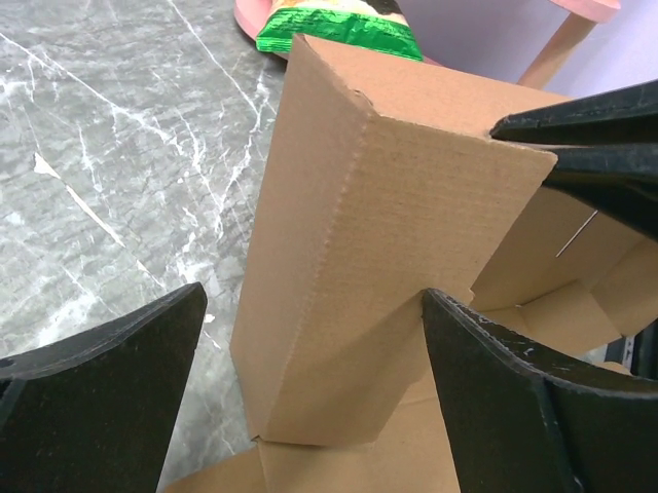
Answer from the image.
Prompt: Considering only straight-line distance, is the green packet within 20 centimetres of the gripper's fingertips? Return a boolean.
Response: False

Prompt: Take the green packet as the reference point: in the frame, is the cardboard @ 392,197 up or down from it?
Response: down

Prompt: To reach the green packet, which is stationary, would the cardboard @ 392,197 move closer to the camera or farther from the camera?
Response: farther

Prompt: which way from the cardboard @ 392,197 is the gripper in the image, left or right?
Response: left

